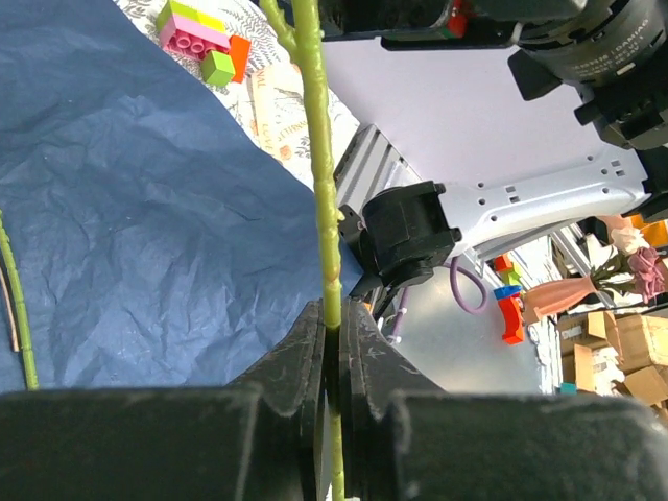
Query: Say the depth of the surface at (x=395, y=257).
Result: 40.0 centimetres.
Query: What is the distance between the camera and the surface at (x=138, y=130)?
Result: 39.8 centimetres.
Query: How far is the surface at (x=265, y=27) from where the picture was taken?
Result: 61.8 centimetres.
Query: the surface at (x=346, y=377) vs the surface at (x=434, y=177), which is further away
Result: The surface at (x=434, y=177).
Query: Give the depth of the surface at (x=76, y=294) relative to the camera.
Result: 31.2 centimetres.
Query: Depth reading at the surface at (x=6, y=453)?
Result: 3.0 centimetres.
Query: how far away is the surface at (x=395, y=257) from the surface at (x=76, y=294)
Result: 25.0 centimetres.
